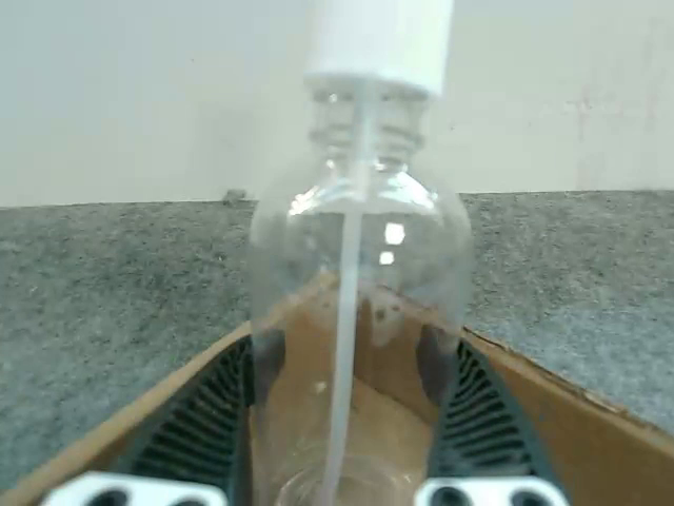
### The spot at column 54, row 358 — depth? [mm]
181mm

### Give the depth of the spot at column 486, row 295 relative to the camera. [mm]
213mm

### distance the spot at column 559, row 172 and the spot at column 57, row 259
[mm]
276mm

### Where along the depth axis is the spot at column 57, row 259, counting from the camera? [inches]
9.0in

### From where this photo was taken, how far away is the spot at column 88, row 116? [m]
0.240m

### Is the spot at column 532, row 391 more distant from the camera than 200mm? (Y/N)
N

